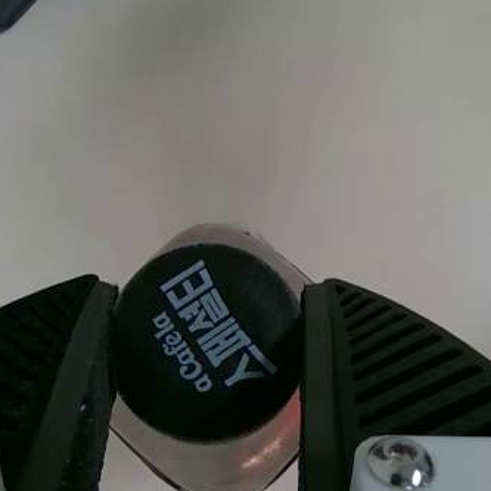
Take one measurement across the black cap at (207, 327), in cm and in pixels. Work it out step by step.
Real span ≈ 4.0 cm
Edges: (207, 244), (207, 441)
Span in pixels = 441 - 244 = 197 px
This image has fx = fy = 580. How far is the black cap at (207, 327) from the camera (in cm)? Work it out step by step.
Distance = focal length * real span / span in pixels = 580 * 4.0 / 197 = 11.8 cm
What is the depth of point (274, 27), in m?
0.392
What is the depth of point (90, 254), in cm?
33.6
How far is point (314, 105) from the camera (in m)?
0.369
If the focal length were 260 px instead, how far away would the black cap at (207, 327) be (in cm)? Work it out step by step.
Distance = focal length * real span / span in pixels = 260 * 4.0 / 197 = 5.3 cm
